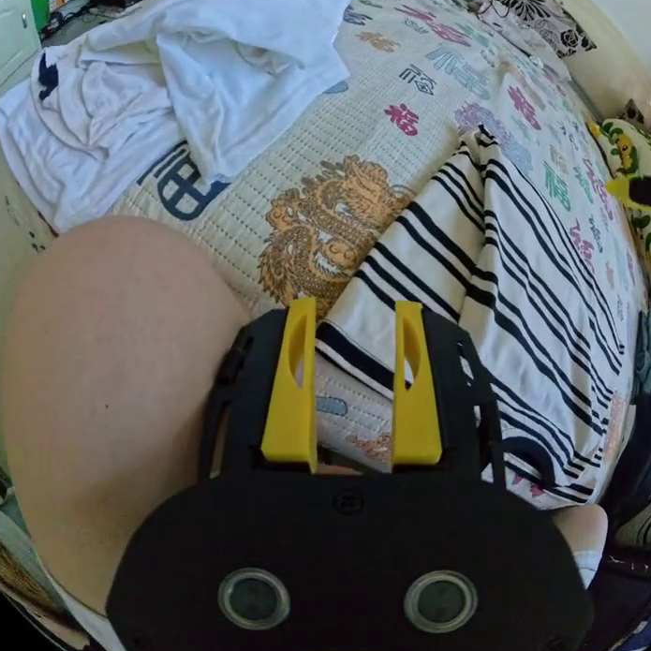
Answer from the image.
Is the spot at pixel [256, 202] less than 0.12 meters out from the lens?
nope
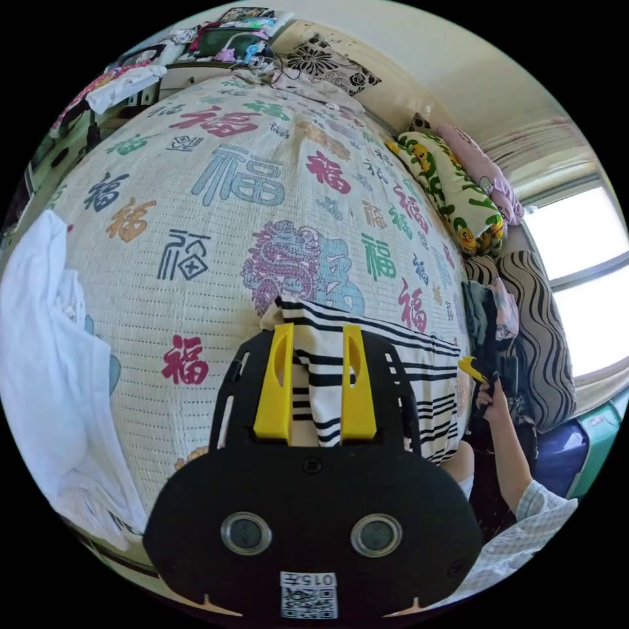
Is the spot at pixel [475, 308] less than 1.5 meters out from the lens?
yep
